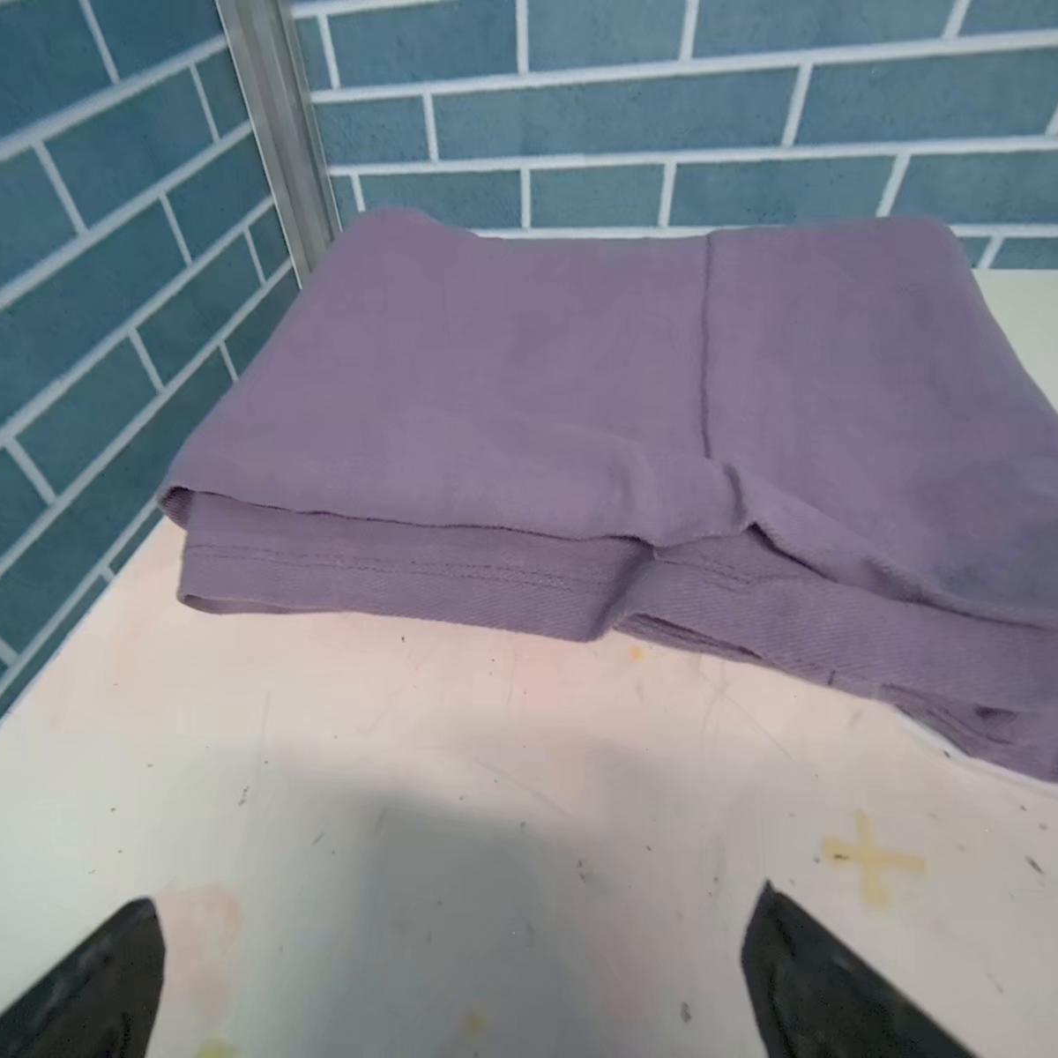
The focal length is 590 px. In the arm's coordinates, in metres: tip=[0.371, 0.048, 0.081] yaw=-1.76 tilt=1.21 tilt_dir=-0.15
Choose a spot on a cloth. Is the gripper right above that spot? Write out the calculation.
Cloth: at (733, 443)
Going straight down, the gripper lands at: (484, 981)
Offset right in the image ≈ 0.101 m
Offset up in the image ≈ 0.154 m
Image right, in the arm's axes = (cos(yaw), sin(yaw)) = (cos(-1.76), sin(-1.76)) = (-0.188, -0.982)
Image up, in the arm's axes = (-sin(yaw), cos(yaw)) = (0.982, -0.188)
Move = offset right · image right + offset up · image up = 0.101 · (-0.188, -0.982) + 0.154 · (0.982, -0.188) = (0.132, -0.128) m
New position = tip + move = (0.371, 0.048) + (0.132, -0.128) = (0.503, -0.080) m
Length of the move = √(0.132² + (-0.128)²) = 0.184 m
Lined up (within 0.02 m)? 0.184 ≥ 0.02, so no
